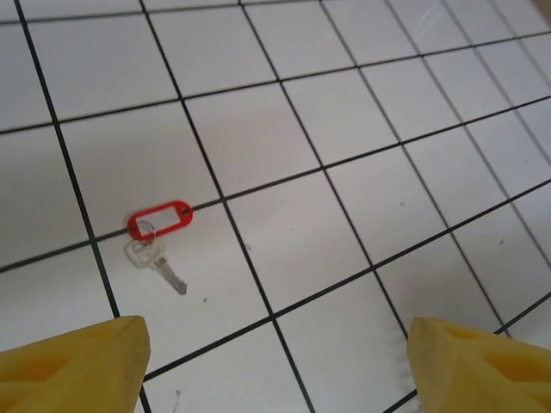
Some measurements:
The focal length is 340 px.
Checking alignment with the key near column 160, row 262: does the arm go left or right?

Left

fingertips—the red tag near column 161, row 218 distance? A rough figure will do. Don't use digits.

Seven inches

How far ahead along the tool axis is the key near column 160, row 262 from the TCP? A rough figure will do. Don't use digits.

Five inches

